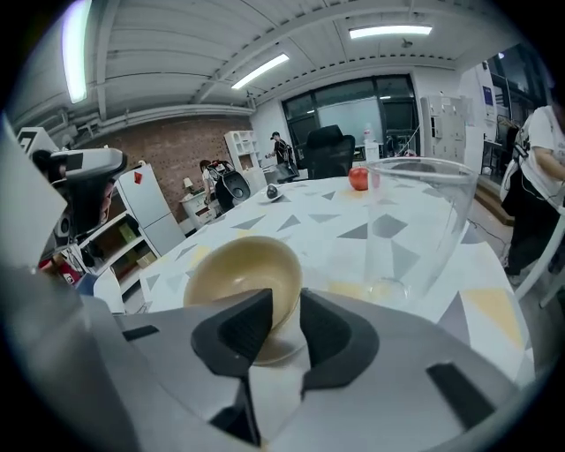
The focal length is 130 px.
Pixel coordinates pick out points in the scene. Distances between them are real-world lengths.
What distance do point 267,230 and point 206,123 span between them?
387.4cm

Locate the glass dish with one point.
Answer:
[425,221]

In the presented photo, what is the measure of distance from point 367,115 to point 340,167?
304.5 cm

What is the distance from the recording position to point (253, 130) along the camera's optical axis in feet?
12.373

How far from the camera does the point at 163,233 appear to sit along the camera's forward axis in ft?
5.449

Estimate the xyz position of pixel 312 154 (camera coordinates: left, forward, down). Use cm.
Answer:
(-24.7, 119.9, -68.3)

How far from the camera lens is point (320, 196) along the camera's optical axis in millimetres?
412

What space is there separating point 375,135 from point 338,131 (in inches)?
112.68

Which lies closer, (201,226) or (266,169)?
(201,226)

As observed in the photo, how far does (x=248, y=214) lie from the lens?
1.421 ft

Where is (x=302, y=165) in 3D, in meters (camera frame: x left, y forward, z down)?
(-0.495, 3.982, -1.848)

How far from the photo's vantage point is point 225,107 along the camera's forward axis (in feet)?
8.080

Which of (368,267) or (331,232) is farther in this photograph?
(331,232)

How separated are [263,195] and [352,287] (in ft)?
1.676

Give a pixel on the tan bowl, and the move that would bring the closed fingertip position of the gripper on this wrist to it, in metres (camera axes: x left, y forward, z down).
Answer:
(234, 274), offset (0.055, 0.040, 0.006)

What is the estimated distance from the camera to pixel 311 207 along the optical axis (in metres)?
0.359

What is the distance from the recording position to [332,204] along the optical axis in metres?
0.342

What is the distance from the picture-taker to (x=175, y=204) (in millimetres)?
2248
